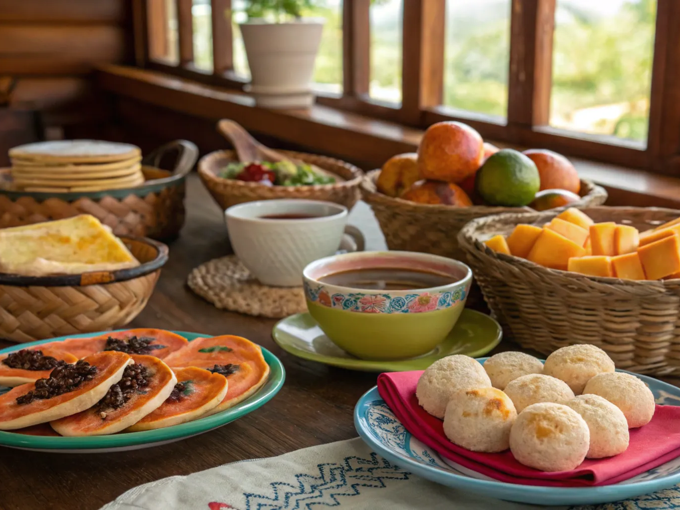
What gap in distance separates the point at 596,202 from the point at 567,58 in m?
7.74

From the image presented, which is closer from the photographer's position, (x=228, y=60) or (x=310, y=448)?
(x=310, y=448)

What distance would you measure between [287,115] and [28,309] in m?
1.92

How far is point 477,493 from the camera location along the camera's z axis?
1.81 feet

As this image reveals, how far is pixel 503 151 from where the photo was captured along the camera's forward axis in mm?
1053

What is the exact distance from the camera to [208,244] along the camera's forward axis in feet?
4.61

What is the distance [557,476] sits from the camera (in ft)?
1.72

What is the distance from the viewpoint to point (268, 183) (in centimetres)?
131

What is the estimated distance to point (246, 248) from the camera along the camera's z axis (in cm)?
108

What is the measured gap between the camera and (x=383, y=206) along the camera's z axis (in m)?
1.09

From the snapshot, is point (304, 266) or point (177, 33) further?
point (177, 33)

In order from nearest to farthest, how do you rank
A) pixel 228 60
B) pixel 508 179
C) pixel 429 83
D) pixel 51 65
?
pixel 508 179 → pixel 429 83 → pixel 228 60 → pixel 51 65

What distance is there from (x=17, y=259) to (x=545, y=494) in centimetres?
67

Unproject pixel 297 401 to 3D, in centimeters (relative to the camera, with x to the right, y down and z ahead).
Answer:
(-4, 14, 78)

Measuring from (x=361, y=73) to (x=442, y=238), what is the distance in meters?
1.91

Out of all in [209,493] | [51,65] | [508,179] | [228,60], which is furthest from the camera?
[51,65]

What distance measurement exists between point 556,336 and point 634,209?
0.30 metres

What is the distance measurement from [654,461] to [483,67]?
846 cm

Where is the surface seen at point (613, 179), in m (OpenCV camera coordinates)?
(0.57, -0.16, 1.72)

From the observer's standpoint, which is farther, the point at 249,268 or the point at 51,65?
the point at 51,65

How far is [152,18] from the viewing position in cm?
441

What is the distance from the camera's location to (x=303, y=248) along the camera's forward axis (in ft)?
3.55

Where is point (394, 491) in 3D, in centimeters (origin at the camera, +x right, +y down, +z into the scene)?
(4, 17, 59)
